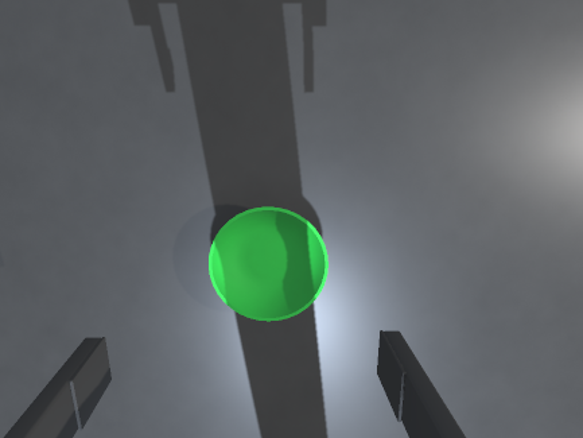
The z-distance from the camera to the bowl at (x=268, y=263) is 33.1 centimeters.
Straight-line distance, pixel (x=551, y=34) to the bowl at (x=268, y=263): 32.4 centimeters.
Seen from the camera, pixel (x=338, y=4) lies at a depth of 28.5 centimeters.
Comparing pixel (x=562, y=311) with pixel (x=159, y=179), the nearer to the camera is pixel (x=159, y=179).
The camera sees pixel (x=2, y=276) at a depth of 32.5 centimeters.
